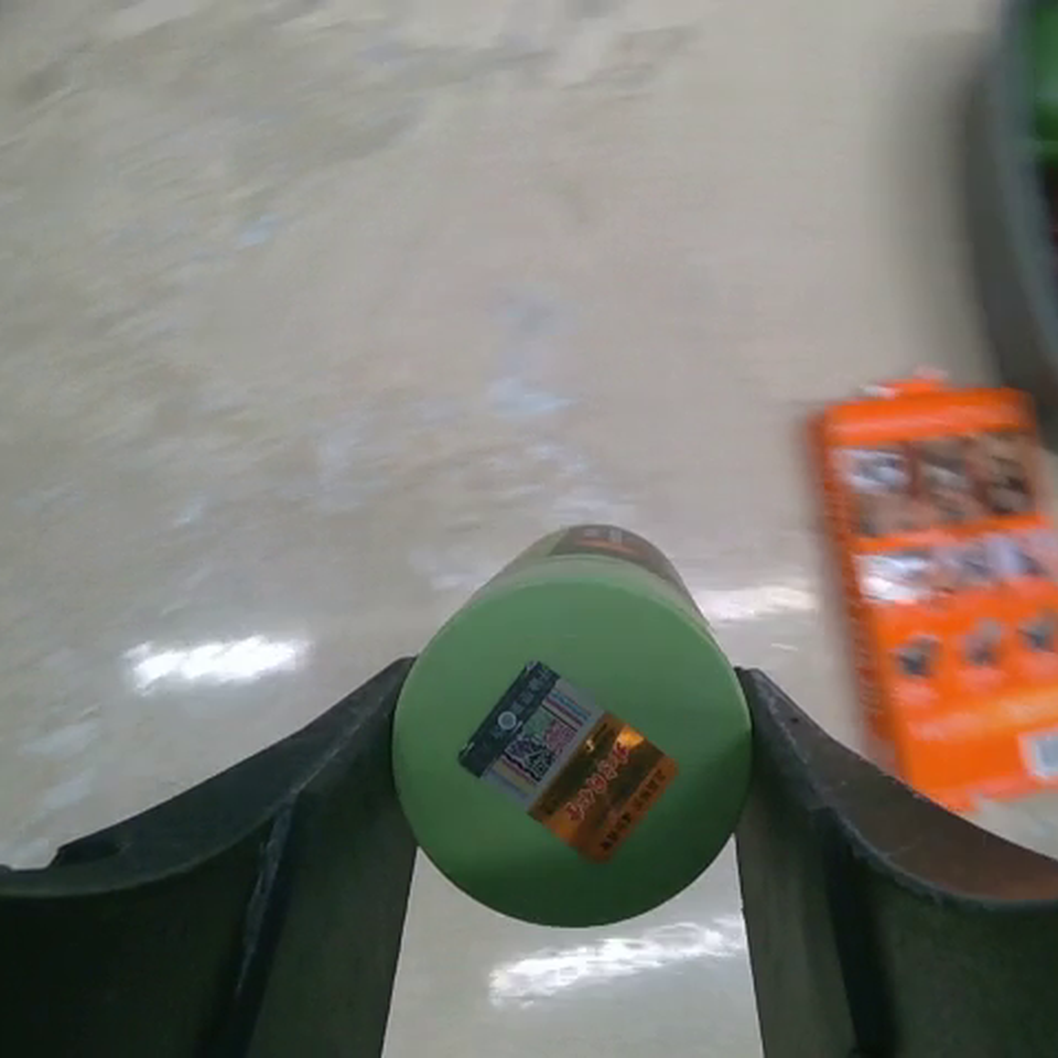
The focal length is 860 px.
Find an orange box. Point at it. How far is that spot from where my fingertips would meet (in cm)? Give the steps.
Where the fingertips would meet: at (579, 678), depth ≈ 14.8 cm
Orange box: at (968, 640), depth ≈ 35.9 cm
Forward = object depth - fingertip depth = 35.9 - 14.8 = 21.1 cm
Right of the fingertips ≈ 15.1 cm
Down from the fingertips ≈ 1.9 cm
Total distance = sqrt(forward^2 + right^2 + down^2) = sqrt(21.1^2 + 15.1^2 + 1.9^2) = 26.0 cm
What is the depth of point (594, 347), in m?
0.370
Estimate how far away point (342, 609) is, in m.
0.325
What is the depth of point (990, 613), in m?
0.364
